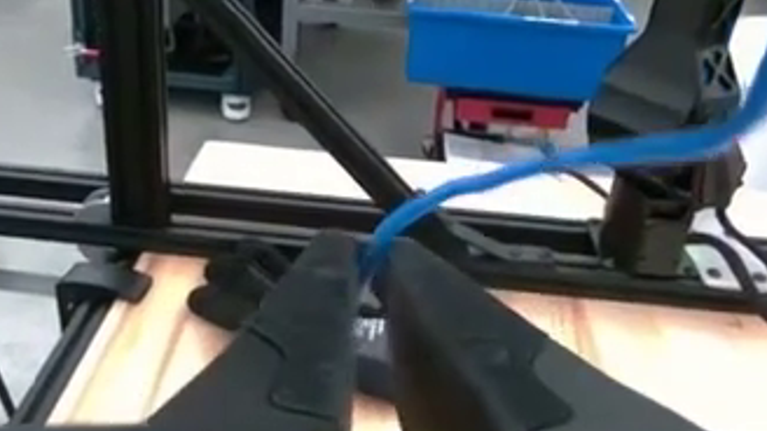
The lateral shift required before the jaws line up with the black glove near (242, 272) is 50 mm left.
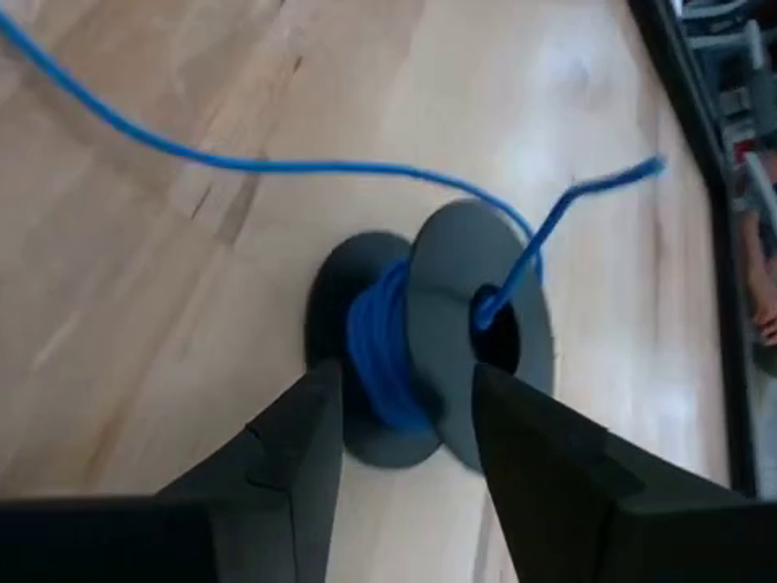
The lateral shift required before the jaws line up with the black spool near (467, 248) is 13 mm right.
